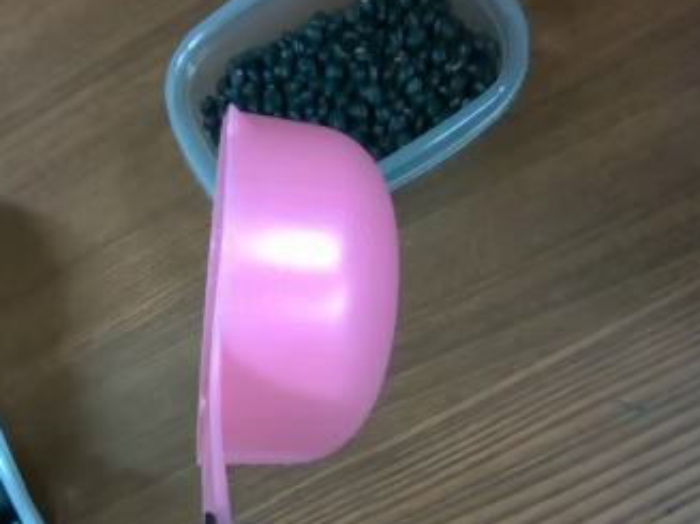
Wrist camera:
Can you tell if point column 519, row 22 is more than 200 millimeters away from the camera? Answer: Yes
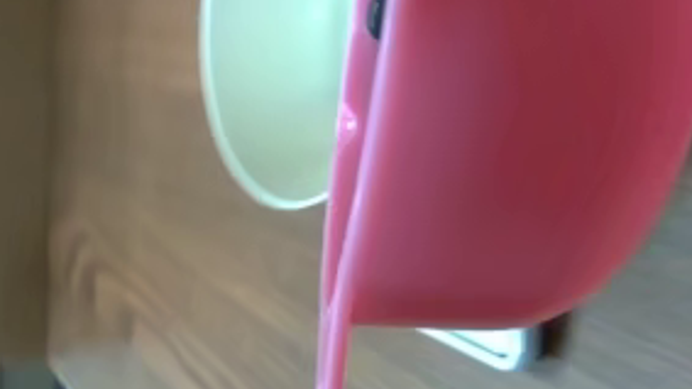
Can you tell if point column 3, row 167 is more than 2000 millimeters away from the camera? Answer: No
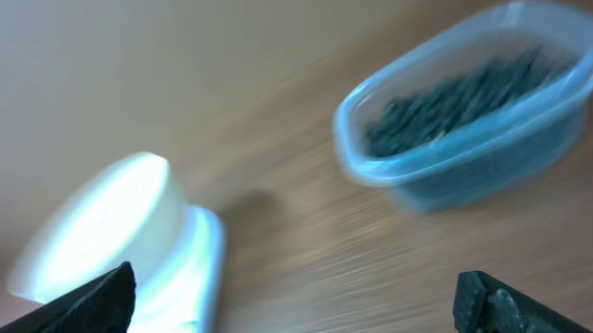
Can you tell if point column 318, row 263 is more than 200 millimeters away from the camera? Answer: Yes
